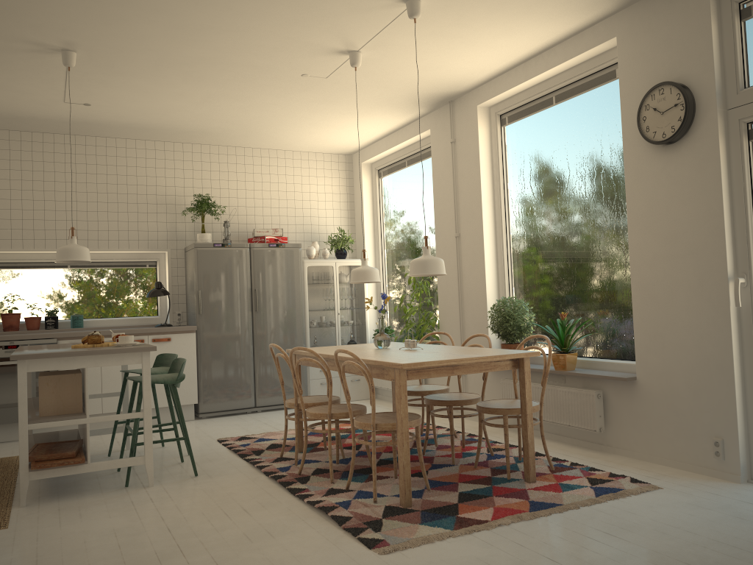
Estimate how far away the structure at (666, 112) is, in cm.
391.3
